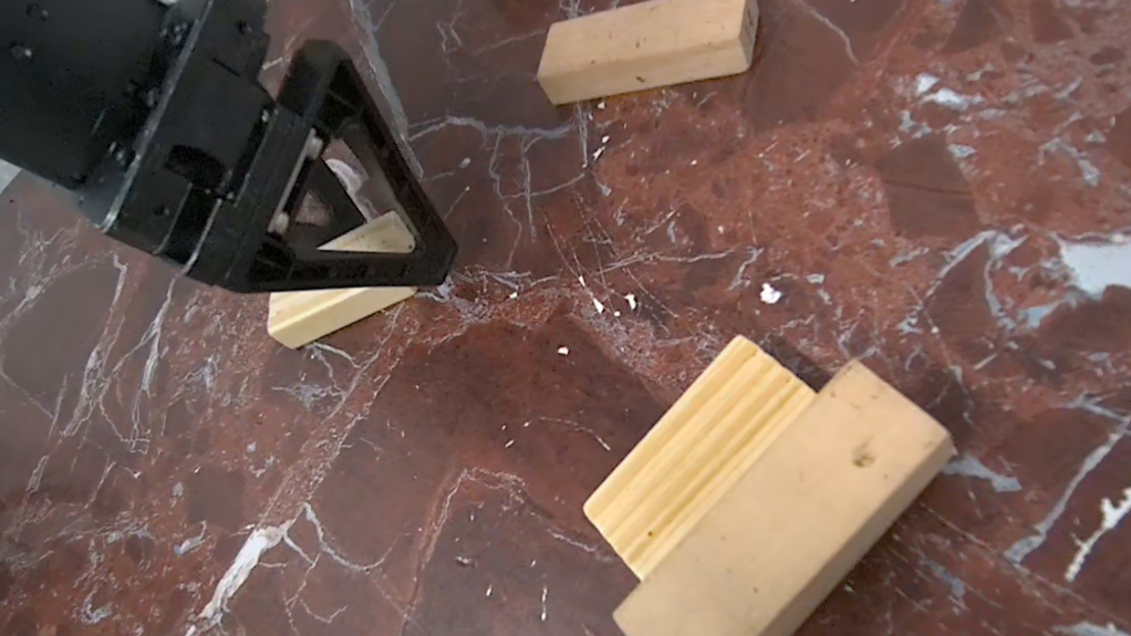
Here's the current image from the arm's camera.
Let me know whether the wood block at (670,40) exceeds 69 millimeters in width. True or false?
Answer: false
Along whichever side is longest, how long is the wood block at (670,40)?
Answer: I'd put the wood block at (670,40) at 77 millimeters.
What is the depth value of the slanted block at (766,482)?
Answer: About 161 millimeters from the camera.
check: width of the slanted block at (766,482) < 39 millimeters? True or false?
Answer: false
